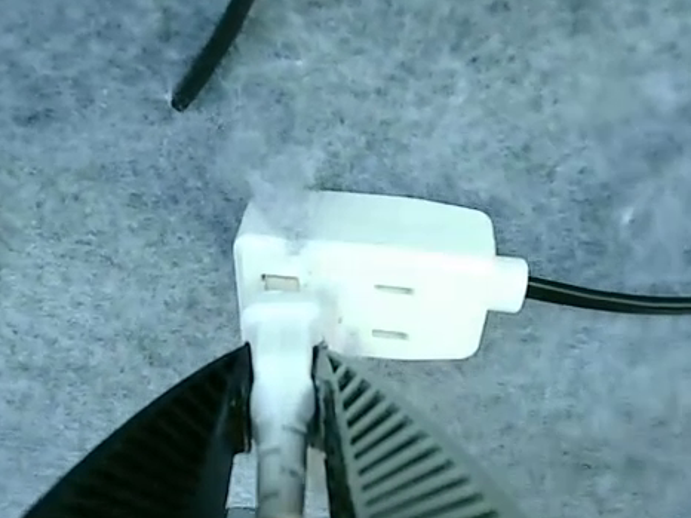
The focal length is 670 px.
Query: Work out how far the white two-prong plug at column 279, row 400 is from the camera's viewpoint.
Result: 0.123 m
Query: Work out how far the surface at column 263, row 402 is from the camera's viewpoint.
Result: 0.123 m
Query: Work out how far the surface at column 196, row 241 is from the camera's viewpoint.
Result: 0.159 m
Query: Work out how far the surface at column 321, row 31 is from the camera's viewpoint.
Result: 0.125 m
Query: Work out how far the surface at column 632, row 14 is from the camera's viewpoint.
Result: 0.121 m
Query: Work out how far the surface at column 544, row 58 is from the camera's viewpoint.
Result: 0.127 m
